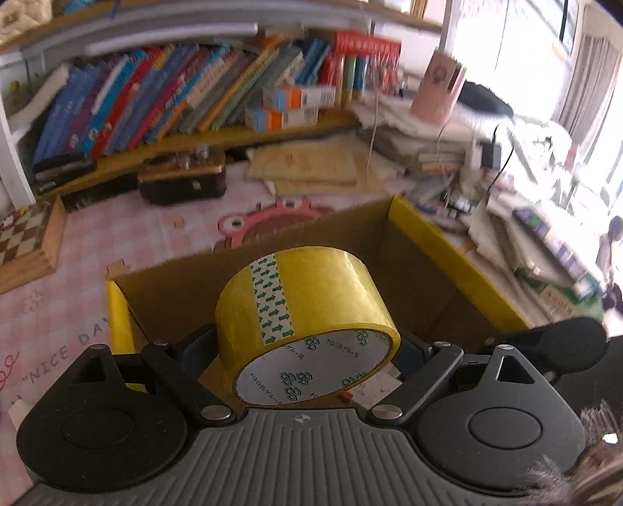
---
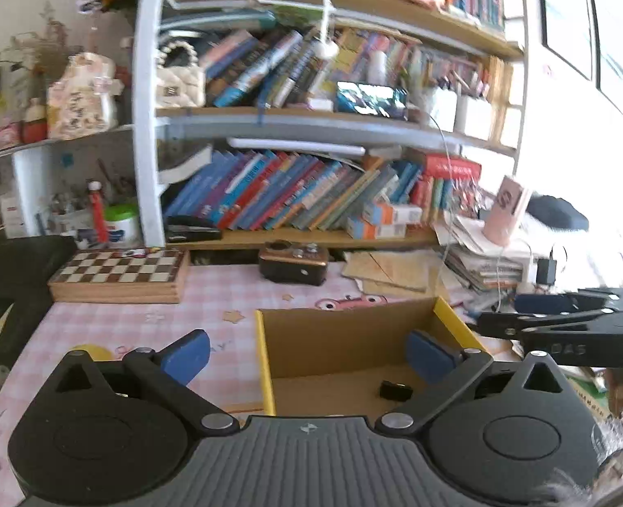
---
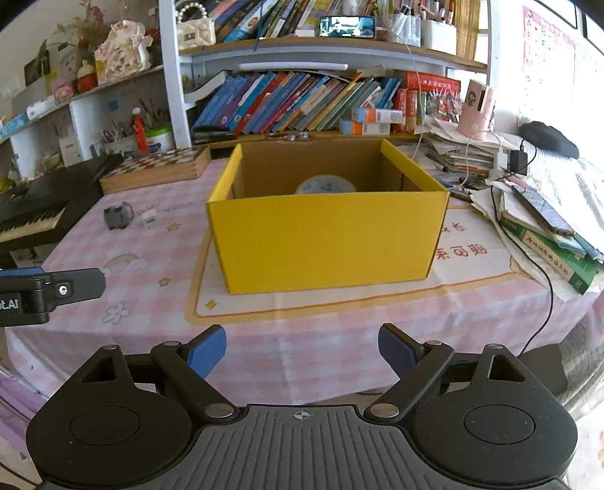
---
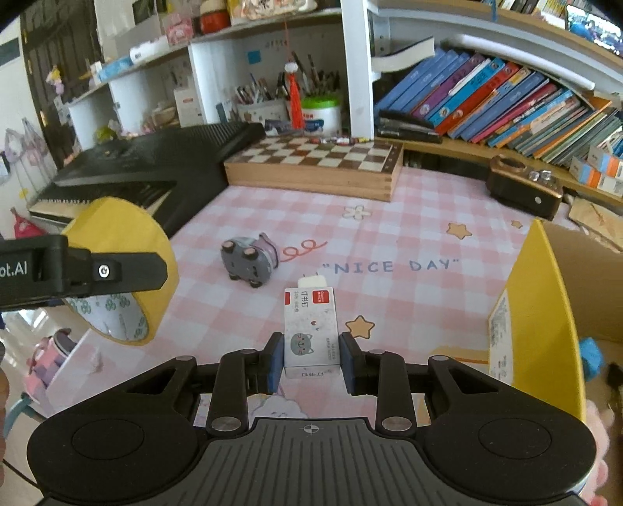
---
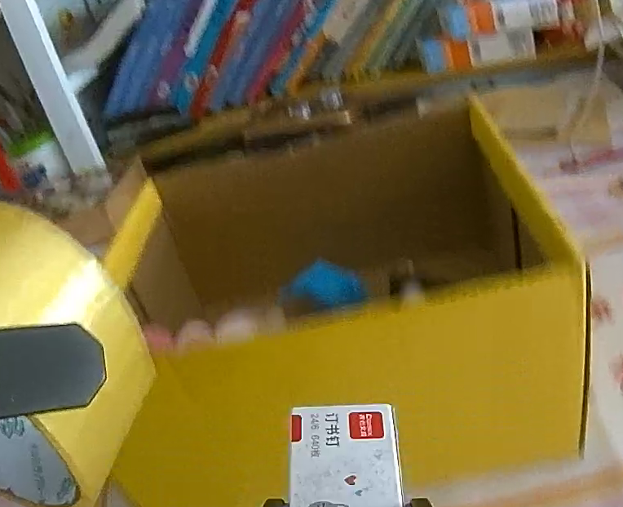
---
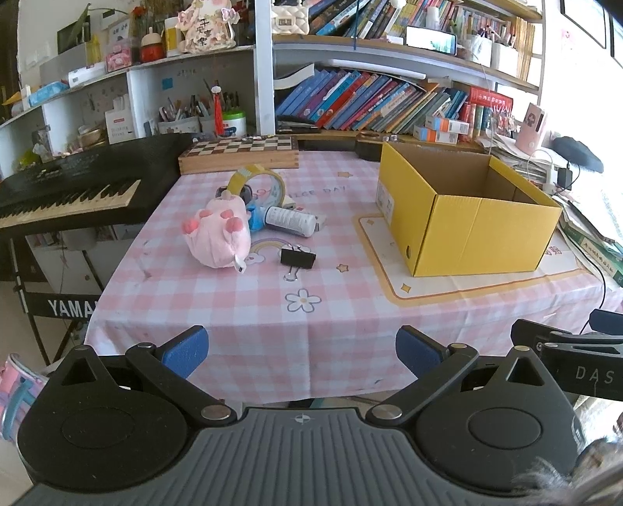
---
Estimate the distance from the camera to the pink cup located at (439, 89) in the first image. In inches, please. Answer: That's 17.9in.
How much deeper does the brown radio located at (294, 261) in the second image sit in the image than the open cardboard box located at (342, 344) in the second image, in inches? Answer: Looks like 8.0in.
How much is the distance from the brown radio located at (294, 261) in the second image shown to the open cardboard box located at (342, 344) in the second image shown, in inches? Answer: They're about 9.2in apart.
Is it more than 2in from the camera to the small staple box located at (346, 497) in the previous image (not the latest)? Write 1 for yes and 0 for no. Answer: 1
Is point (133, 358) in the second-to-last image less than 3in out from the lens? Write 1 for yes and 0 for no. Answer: 0
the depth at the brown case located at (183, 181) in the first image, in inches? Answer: 14.7in from the camera.
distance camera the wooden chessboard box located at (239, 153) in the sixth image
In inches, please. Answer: 24.0in.
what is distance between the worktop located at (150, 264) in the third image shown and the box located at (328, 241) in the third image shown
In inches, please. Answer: 10.0in
